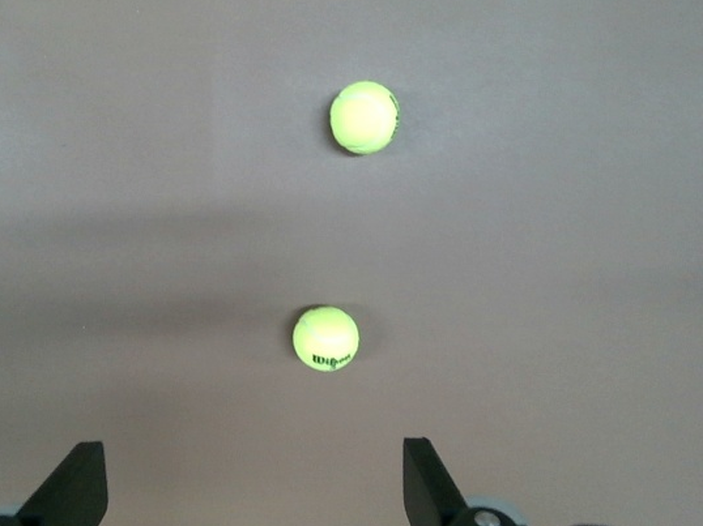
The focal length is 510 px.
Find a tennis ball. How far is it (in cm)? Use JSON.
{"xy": [365, 108], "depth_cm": 46.4}
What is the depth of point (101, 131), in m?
0.527
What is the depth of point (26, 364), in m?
0.580
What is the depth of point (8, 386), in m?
0.586
